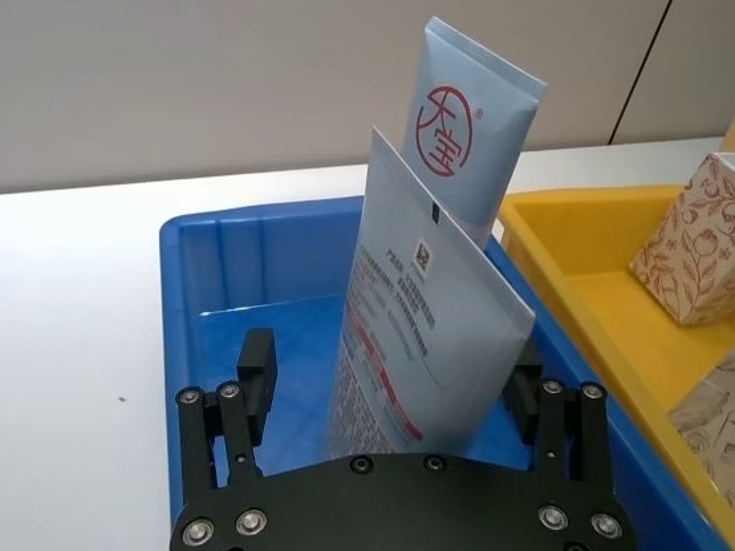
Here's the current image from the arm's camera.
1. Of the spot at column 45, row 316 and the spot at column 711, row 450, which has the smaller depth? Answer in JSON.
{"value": "spot at column 711, row 450"}
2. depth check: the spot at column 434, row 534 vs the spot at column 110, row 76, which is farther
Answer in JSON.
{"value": "spot at column 110, row 76"}
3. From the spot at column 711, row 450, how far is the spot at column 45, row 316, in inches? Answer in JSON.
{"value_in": 14.9}
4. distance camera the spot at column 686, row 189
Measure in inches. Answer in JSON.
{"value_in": 13.6}
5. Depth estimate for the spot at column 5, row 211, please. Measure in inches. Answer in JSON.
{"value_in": 15.2}
